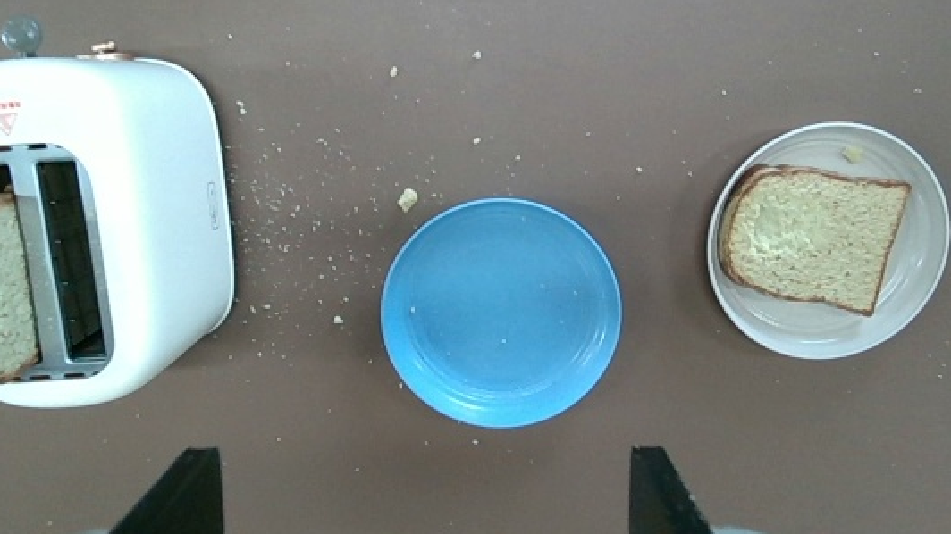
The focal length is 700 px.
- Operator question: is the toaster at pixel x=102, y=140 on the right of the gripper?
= No
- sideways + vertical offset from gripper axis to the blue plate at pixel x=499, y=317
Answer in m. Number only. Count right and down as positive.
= (0.033, 0.073)
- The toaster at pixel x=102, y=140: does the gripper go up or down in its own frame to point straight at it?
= up
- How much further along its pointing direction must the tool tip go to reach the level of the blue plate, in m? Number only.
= 0.419
